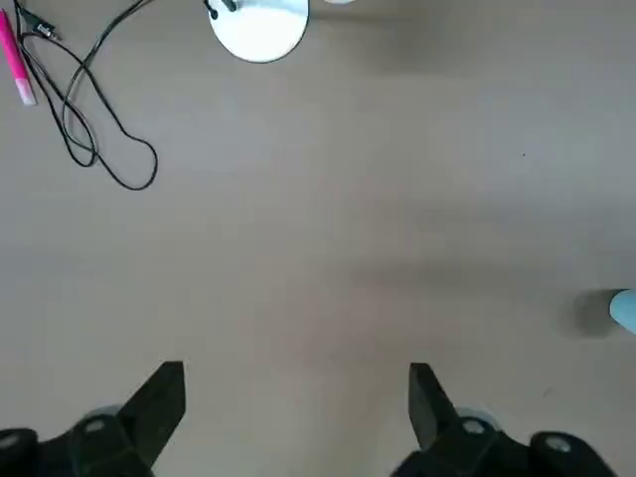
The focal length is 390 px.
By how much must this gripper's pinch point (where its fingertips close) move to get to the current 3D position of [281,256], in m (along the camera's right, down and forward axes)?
(-0.052, -0.030, 0.453)

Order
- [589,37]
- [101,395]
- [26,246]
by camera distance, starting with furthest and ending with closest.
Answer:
[101,395]
[26,246]
[589,37]

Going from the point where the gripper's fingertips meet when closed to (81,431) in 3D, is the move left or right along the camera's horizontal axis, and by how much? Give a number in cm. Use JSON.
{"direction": "left", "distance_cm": 5.1}

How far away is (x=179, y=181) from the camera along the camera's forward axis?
0.591m

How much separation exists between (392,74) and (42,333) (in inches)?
27.59

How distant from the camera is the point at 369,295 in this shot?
24.33 inches

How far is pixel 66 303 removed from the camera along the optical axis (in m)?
0.632

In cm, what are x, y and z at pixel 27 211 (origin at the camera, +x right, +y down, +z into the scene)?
(-46.3, -5.2, 60.5)

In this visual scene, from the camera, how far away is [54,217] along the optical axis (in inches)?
23.84

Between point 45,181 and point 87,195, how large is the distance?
0.069 m

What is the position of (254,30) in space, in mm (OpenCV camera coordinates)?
(-91, -301, 538)

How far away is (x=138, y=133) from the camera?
0.579 m

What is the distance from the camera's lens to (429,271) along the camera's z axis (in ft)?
1.997

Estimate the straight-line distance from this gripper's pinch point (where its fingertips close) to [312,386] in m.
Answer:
0.529

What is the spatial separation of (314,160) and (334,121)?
0.209 feet

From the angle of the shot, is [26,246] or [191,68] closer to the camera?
[191,68]

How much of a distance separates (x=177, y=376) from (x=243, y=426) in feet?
1.977

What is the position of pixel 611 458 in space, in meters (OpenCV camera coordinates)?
(0.504, 0.371, 0.663)

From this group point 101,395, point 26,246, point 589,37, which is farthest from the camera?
point 101,395

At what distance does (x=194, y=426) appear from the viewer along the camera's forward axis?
2.197 ft

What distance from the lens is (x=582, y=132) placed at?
565mm

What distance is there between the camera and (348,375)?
0.645 meters

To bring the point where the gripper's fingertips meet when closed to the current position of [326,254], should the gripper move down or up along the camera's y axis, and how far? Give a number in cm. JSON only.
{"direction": "up", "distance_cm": 3.4}

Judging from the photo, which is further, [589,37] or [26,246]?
[26,246]

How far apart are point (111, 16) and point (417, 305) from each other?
24.76 inches

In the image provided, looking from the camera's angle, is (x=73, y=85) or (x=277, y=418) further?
(x=277, y=418)

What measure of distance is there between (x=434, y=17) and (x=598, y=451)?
760 millimetres
